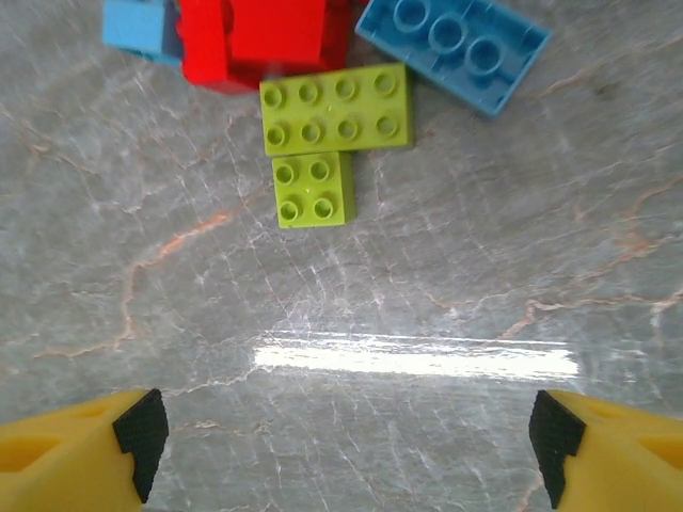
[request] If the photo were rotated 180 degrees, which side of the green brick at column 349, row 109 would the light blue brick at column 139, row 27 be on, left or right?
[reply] right
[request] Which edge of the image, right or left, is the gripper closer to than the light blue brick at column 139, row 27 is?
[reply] right
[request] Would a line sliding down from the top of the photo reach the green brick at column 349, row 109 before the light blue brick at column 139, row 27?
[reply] no
